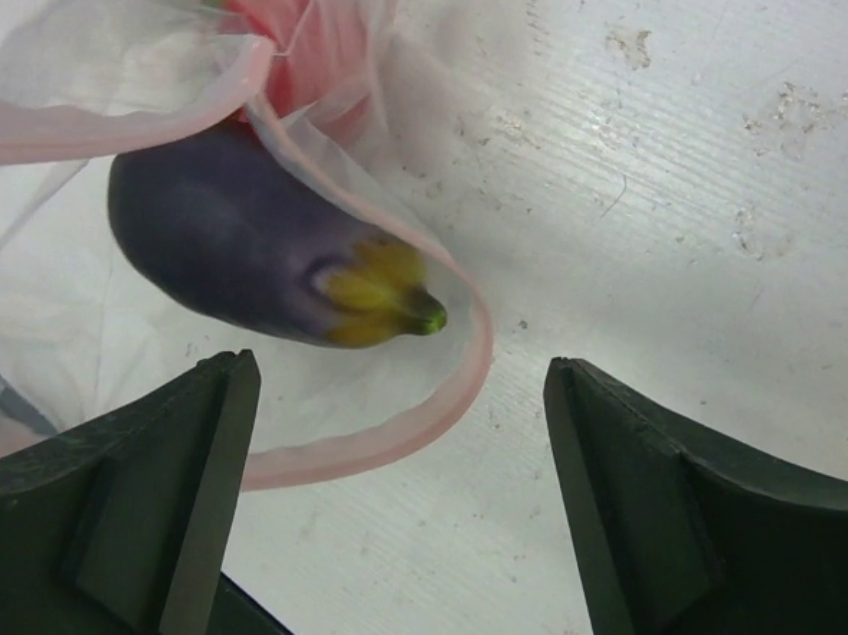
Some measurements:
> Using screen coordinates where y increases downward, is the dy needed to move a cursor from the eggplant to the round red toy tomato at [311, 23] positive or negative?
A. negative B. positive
A
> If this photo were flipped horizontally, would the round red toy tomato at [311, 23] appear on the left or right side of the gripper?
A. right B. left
A
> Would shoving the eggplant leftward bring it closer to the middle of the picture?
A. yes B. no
B
